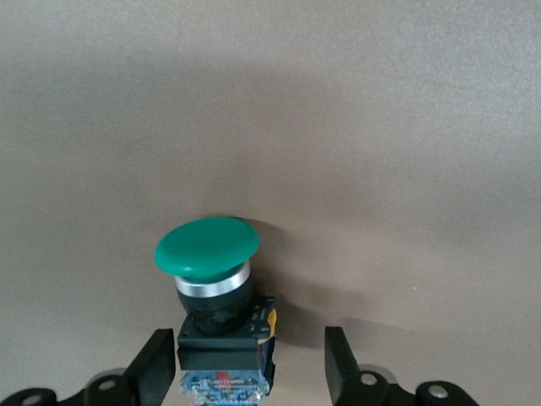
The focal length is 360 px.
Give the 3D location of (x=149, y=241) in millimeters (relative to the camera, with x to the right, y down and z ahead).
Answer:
(-53, 17, 158)

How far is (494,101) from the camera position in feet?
0.405

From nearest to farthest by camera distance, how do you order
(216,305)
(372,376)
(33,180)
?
1. (372,376)
2. (216,305)
3. (33,180)

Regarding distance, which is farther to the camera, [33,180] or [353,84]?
[33,180]

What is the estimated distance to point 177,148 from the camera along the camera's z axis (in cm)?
14.3

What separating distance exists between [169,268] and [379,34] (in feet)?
0.352

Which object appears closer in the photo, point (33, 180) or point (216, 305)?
point (216, 305)

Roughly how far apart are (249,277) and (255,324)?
0.020 m

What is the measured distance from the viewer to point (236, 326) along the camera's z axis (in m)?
0.140

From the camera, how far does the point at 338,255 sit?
15.0cm

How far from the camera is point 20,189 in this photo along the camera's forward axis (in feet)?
0.515

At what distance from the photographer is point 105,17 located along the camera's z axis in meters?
0.130

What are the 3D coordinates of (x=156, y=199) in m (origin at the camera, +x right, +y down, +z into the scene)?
(-0.048, -0.002, 0.151)

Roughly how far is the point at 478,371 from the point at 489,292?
0.136 feet

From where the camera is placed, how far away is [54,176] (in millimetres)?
153

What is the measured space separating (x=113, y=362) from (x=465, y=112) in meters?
0.197

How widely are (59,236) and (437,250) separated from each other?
0.164m

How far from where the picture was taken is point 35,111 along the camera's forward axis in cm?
14.5

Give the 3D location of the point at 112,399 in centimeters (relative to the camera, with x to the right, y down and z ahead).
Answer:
(-4.6, 5.7, 10.3)

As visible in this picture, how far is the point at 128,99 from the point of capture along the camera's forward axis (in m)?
0.139

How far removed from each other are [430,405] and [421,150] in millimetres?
83

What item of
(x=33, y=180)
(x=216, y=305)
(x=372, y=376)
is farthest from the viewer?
(x=33, y=180)

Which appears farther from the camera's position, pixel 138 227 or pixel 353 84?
pixel 138 227
